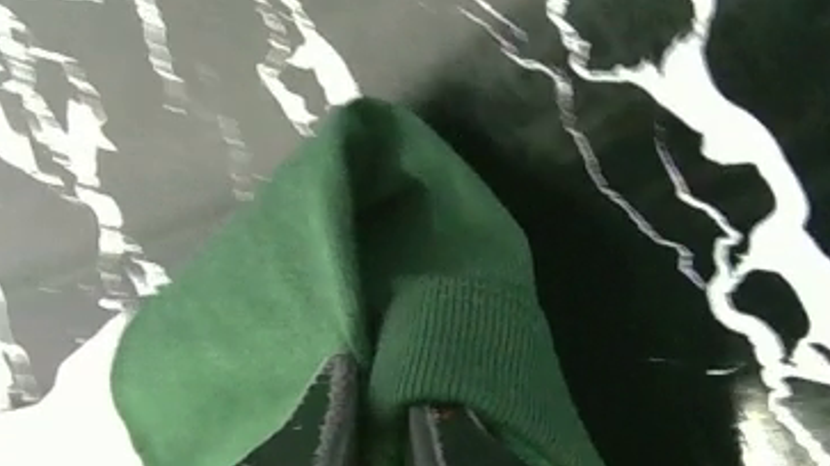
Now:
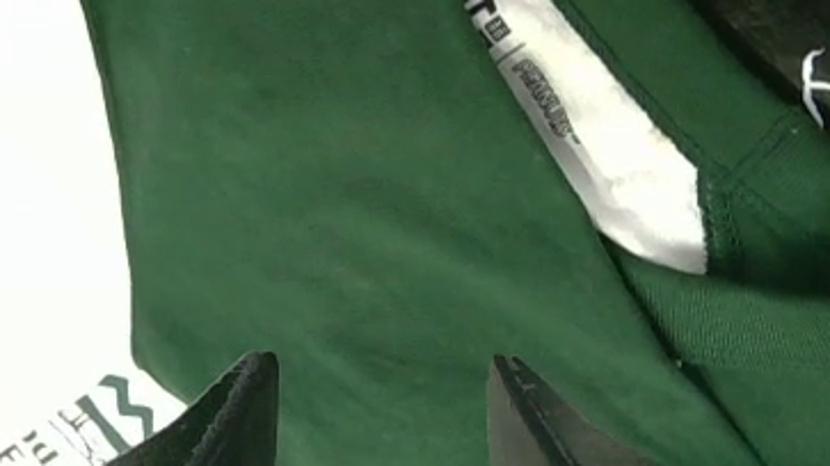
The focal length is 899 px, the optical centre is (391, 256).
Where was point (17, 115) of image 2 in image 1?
[48, 462]
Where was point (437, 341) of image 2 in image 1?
out of view
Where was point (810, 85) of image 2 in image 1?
out of view
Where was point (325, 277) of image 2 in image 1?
out of view
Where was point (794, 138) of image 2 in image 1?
out of view
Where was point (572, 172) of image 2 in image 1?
out of view
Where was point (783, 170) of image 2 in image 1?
out of view
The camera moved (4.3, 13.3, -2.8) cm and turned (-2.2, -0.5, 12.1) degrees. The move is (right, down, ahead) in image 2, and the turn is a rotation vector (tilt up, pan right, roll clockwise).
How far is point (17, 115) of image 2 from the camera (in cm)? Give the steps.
Match in image 1: (48, 462)
Lens distortion: small
Without the rotation = (48, 462) rotated by (2.2, 0.5, -12.1) degrees = (107, 491)
Shift in y = 491 − 115 = 376 px
Pixels from centre = 491 − 256 = 235 px
Depth = (focal length × move down − pixels from centre × move ahead) / shift = (899 × 13.3 − 235 × (-2.8)) / 376 = (11956.7 − (-658)) / 376 = 12614.7 / 376 = 33.5 cm
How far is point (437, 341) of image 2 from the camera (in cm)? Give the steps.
Match in image 1: out of view, so can't triangulate
Depth by eye ≈ 25.9 cm
